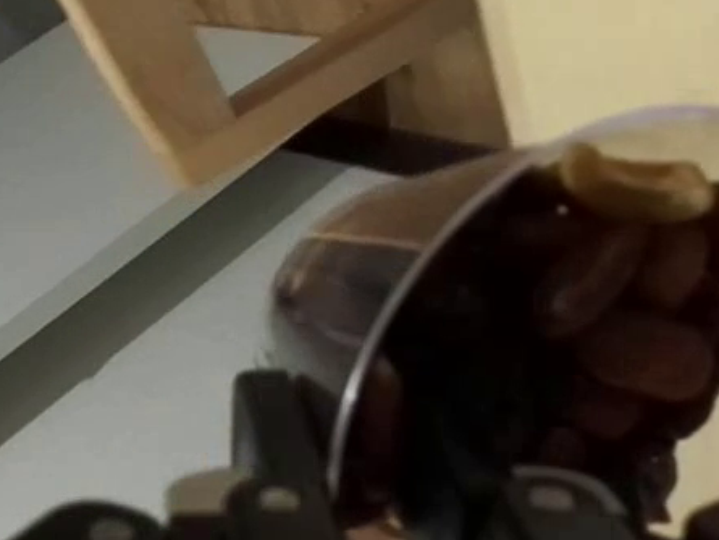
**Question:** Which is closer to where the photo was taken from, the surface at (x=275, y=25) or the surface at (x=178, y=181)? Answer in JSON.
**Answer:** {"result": "surface at (x=178, y=181)"}

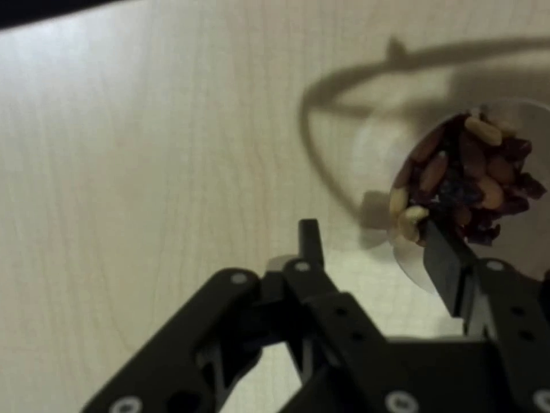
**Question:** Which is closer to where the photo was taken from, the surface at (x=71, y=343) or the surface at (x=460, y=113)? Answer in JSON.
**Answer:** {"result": "surface at (x=460, y=113)"}

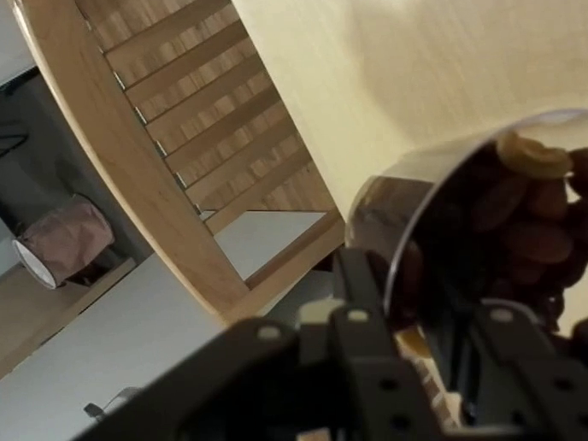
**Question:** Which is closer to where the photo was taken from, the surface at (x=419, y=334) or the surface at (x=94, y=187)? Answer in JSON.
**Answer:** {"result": "surface at (x=419, y=334)"}

